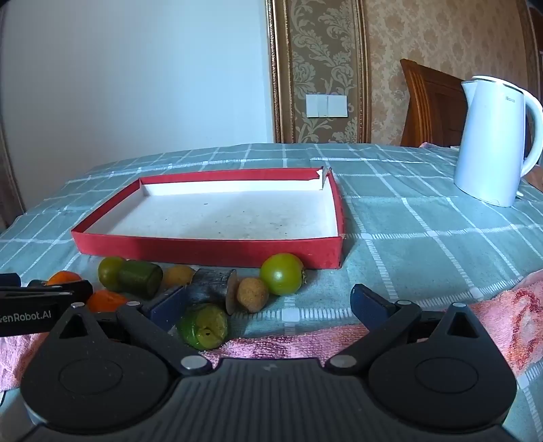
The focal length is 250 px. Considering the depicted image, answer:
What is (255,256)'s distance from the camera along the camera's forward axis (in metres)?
0.23

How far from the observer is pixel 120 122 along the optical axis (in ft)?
2.69

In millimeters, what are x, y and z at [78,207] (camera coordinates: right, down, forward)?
(-381, -38, 403)

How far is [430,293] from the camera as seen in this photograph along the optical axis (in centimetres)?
18.7

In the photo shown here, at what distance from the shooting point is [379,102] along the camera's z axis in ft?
3.19

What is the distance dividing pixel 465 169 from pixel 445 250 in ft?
0.85

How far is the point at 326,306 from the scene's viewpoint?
18.9cm

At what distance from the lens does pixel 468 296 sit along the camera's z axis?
0.569ft

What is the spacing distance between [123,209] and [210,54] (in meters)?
0.75

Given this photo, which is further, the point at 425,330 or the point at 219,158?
the point at 219,158

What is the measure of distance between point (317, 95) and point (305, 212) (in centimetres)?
72.8

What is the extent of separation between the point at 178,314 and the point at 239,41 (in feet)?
3.28

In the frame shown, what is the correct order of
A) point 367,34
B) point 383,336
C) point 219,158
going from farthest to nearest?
point 367,34 > point 219,158 > point 383,336

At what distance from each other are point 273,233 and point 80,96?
102.6 centimetres

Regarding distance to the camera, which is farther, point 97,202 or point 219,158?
point 219,158

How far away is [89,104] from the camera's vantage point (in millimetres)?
740

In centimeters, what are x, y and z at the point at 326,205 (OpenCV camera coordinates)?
(7.7, -2.8, 33.5)

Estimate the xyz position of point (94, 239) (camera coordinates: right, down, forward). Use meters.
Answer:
(-0.201, 0.016, 0.242)

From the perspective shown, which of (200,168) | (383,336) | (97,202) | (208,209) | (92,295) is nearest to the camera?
(383,336)

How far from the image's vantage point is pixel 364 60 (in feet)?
2.70

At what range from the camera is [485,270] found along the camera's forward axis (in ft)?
0.65

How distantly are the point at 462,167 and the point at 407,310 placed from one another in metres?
0.46

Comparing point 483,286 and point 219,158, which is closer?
point 483,286
